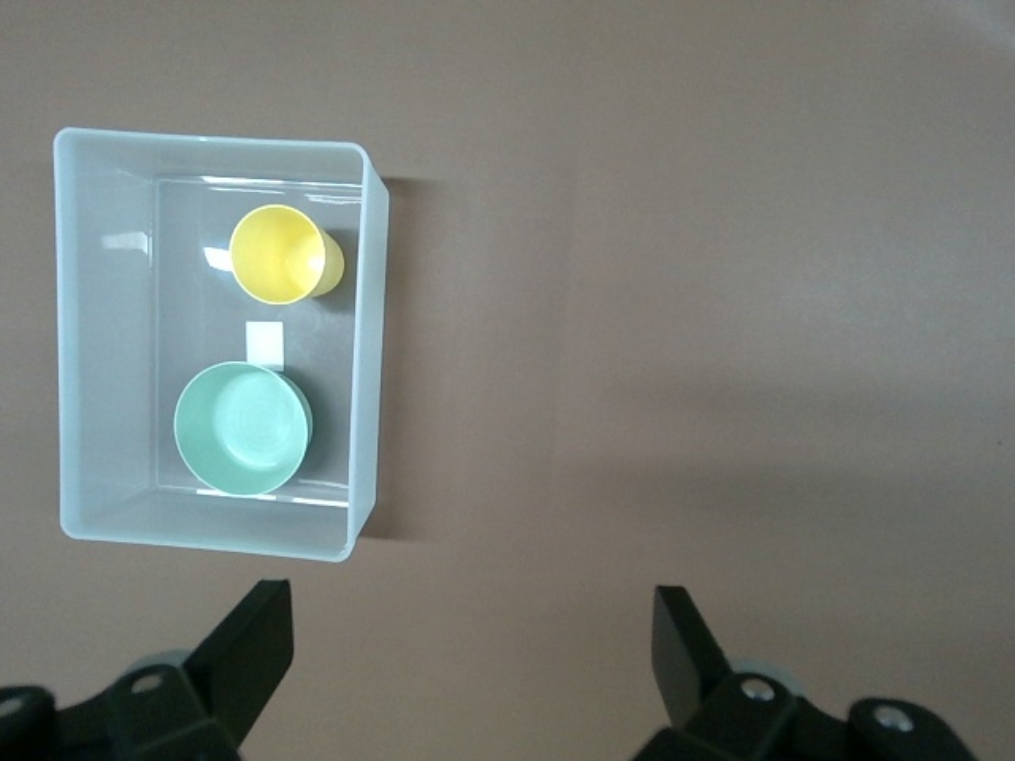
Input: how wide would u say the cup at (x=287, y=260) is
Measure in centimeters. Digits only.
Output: 8.1
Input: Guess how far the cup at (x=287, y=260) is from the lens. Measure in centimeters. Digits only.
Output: 55.6
